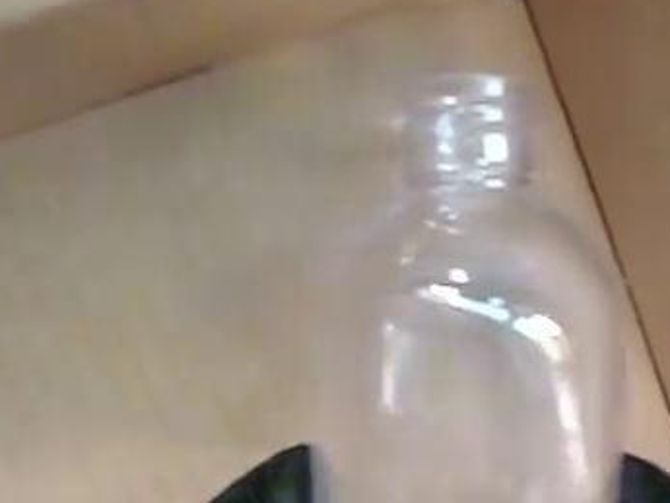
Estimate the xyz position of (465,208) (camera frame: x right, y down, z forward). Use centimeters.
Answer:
(1.9, -0.6, 12.9)

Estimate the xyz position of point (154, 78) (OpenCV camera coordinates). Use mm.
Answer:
(-25, -24, 129)

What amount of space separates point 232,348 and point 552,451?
0.165 feet

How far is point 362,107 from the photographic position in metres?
0.137

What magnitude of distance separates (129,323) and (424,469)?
48 millimetres

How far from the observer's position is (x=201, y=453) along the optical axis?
132mm

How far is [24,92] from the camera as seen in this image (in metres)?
0.115

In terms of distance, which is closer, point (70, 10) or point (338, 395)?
point (70, 10)

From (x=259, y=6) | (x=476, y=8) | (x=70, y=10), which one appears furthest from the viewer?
(x=476, y=8)

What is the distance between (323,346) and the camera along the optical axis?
0.131 m

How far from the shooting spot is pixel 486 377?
0.126m

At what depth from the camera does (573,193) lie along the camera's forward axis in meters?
0.135

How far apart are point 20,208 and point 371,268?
50mm

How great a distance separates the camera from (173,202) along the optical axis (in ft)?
0.436

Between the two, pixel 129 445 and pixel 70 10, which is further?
pixel 129 445

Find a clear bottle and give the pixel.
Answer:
[486,336]

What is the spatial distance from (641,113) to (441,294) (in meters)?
0.038

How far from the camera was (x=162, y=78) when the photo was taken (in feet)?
0.426
